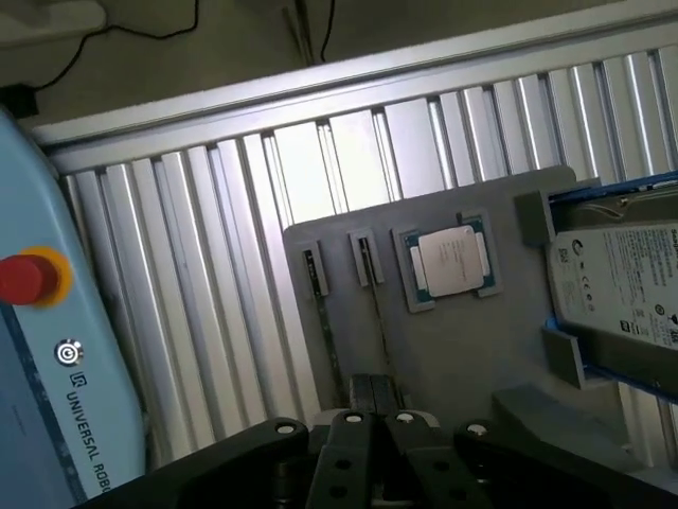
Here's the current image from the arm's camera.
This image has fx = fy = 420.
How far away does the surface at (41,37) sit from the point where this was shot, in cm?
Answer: Approximately 110.3 cm
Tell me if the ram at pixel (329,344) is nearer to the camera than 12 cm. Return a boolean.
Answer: False
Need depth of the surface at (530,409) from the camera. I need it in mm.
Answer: Approximately 251 mm
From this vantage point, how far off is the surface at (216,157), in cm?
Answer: Approximately 29.4 cm
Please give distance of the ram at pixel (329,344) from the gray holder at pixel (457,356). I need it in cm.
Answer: Approximately 8.9 cm
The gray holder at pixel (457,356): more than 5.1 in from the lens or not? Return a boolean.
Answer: True
